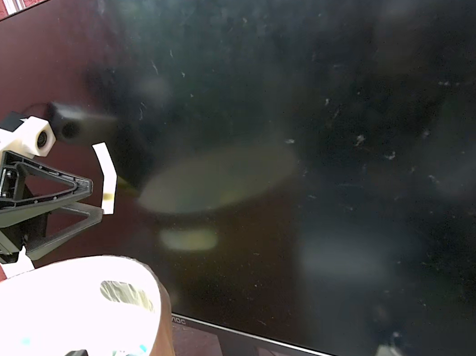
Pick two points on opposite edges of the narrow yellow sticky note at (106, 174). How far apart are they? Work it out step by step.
Physical size: about 7.4 cm
Edges: (102, 143), (112, 213)
Size in pixels = sqrt((112 - 102)^2 + (213 - 143)^2) = 71 px
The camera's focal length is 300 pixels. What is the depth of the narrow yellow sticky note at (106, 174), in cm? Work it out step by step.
Depth = focal length * physical size / size in pixels = 300 * 7.4 / 71 = 31.3 cm
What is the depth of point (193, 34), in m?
0.240
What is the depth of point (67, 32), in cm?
29.0
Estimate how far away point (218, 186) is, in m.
0.287
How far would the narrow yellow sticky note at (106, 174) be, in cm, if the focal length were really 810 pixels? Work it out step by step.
Depth = focal length * physical size / size in pixels = 810 * 7.4 / 71 = 84.4 cm
